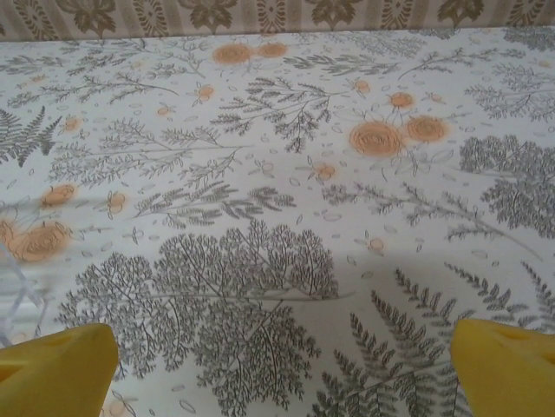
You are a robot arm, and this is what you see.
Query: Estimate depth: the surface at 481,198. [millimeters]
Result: In camera coordinates, the surface at 481,198 has a depth of 219 mm.
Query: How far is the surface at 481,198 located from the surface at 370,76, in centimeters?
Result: The estimated distance from the surface at 370,76 to the surface at 481,198 is 15.3 cm.
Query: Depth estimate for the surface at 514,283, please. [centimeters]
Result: The surface at 514,283 appears at a camera distance of 18.4 cm.
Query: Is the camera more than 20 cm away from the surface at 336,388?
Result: No.
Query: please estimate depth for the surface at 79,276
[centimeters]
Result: The camera is separated from the surface at 79,276 by 19.9 cm.
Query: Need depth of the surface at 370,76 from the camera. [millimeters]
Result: From where the picture was taken, the surface at 370,76 is about 308 mm away.
